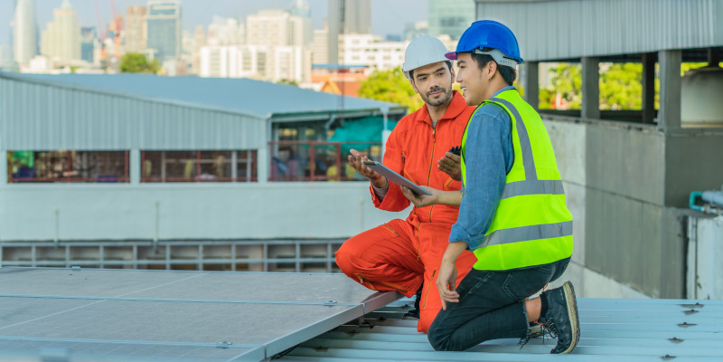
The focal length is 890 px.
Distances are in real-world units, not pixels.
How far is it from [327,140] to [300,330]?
32.1m

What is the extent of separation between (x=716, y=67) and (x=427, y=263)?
16.4 m

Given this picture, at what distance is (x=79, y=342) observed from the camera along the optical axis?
3924mm

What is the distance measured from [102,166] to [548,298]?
29631 mm

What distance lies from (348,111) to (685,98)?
60.6ft

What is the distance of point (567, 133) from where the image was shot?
21875 mm

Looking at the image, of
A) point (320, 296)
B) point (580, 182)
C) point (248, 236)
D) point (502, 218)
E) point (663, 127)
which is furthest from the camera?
point (248, 236)

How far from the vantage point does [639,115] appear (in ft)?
85.3

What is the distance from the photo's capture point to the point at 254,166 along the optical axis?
106 ft

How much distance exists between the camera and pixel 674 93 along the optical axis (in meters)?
15.8

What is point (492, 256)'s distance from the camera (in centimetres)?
436

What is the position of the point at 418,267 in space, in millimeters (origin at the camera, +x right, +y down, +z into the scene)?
(361, 543, 5594)

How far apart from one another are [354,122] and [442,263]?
105 feet

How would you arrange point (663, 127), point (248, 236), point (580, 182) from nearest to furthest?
point (663, 127), point (580, 182), point (248, 236)

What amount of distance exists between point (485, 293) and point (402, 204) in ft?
3.94

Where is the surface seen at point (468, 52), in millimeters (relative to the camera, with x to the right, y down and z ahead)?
(542, -652, 4496)

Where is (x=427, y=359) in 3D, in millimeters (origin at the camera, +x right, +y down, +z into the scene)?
(319, 870, 4328)

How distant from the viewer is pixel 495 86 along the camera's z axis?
4.55m

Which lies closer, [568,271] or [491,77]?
[491,77]

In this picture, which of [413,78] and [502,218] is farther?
[413,78]

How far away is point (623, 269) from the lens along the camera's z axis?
1805 centimetres

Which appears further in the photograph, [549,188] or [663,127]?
[663,127]

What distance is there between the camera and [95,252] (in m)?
31.1
